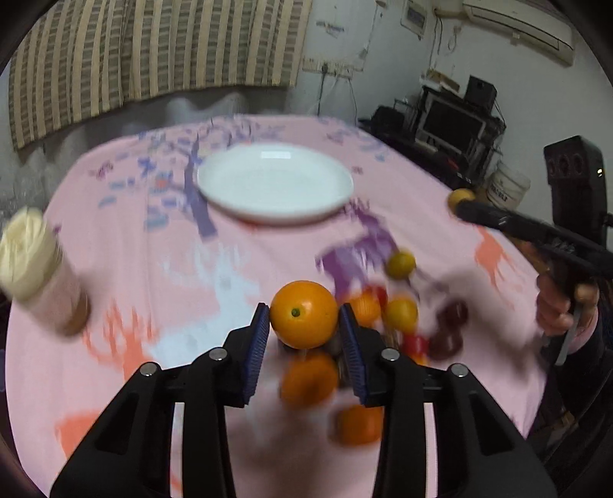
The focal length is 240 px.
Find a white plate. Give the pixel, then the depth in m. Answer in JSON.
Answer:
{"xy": [275, 183], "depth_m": 0.388}

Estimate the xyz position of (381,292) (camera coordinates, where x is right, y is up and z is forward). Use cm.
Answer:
(8.2, -4.2, 23.4)

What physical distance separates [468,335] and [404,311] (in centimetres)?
11.6

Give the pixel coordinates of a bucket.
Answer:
(508, 188)

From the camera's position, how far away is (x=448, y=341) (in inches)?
7.30

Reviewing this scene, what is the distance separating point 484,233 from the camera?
0.397 m

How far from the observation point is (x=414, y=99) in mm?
1327

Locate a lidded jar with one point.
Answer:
(36,268)

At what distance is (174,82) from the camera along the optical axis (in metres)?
0.693

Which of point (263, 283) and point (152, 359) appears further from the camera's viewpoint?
point (263, 283)

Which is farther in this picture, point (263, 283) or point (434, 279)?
point (434, 279)

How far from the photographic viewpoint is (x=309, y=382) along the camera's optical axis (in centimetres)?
14.6

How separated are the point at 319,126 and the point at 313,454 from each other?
0.797m

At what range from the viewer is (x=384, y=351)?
0.258 feet

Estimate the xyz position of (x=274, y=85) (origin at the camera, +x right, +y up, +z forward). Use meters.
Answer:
(-0.148, 0.841, 0.967)

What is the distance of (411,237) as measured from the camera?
0.347m

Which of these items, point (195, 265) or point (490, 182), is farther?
point (490, 182)

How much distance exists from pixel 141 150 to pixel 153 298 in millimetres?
434

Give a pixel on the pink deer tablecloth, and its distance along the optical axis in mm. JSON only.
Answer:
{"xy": [161, 238], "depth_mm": 264}

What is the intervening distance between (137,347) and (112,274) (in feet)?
0.341

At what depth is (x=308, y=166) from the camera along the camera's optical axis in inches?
17.47
